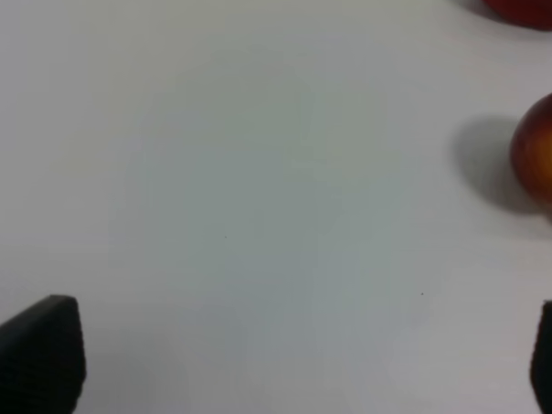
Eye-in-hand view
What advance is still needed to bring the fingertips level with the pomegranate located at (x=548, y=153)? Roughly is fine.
0.23 metres
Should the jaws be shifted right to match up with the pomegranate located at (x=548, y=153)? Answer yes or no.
yes
